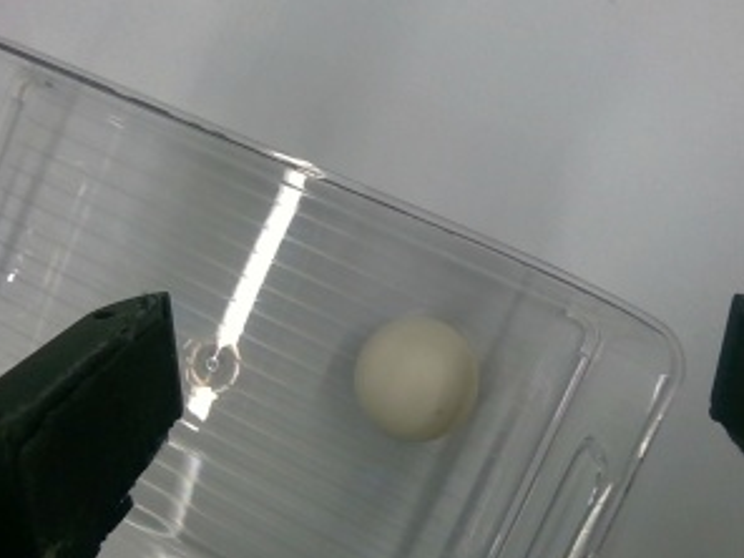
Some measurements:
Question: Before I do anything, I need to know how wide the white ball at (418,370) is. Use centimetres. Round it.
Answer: About 5 cm, judging by the image.

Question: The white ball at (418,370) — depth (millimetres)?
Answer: Its depth is about 202 mm.

